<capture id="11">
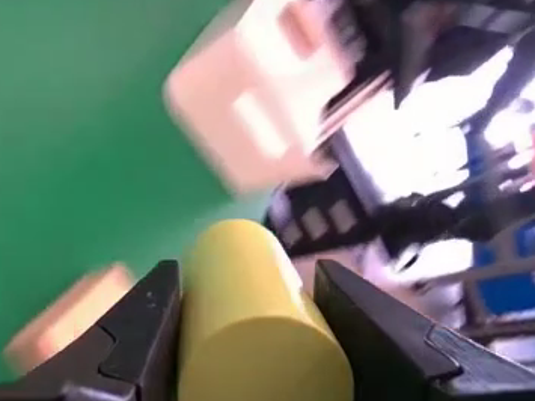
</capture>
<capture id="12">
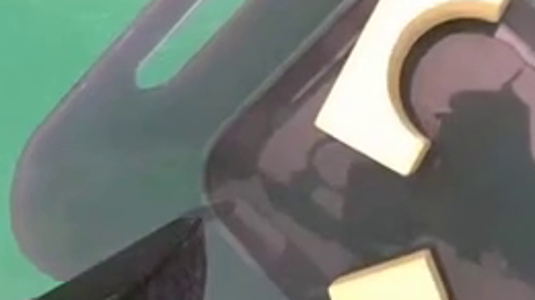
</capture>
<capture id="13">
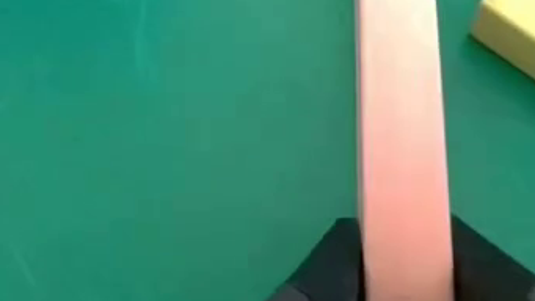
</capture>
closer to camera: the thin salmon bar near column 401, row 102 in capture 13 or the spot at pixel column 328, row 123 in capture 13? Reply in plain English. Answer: Closer: the thin salmon bar near column 401, row 102 in capture 13
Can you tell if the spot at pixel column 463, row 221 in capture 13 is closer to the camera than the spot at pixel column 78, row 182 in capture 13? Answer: yes
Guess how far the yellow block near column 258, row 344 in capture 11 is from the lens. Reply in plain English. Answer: Approximately 0.080m.
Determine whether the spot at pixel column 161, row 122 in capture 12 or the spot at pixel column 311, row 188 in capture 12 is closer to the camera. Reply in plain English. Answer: Should be the spot at pixel column 161, row 122 in capture 12.
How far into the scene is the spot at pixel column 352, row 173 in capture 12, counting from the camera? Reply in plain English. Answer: Estimated at 0.205m.
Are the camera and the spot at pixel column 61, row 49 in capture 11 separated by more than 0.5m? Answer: no
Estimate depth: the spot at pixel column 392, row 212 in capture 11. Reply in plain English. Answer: The camera is 0.732m from the spot at pixel column 392, row 212 in capture 11.
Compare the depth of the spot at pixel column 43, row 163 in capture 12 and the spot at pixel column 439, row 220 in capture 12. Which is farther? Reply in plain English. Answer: It would be the spot at pixel column 439, row 220 in capture 12.
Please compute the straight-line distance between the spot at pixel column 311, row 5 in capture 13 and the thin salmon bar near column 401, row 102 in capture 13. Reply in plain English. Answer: About 0.043m apart.
